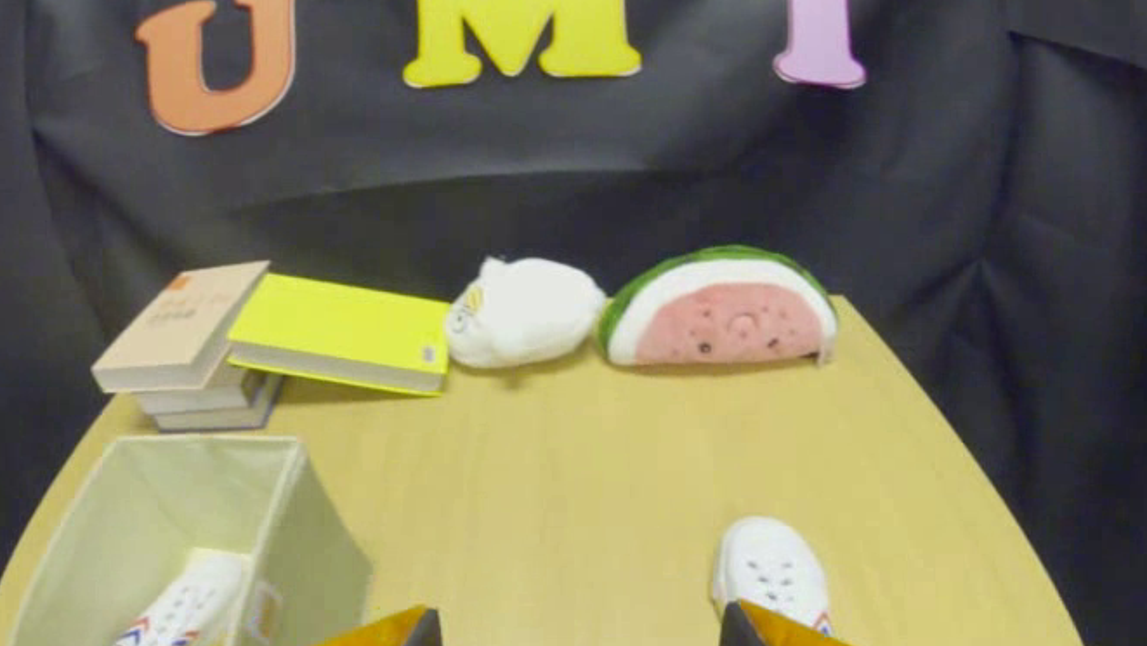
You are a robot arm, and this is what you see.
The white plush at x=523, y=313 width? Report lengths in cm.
The width of the white plush at x=523, y=313 is 18 cm.
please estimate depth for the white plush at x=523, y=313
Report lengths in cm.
Along the camera's viewing axis, the white plush at x=523, y=313 is 63 cm out.
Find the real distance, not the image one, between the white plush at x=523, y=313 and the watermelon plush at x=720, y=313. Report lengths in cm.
The actual distance between the white plush at x=523, y=313 and the watermelon plush at x=720, y=313 is close to 23 cm.
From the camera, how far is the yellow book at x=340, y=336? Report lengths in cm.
Relative to the camera, the yellow book at x=340, y=336 sits at a depth of 60 cm.
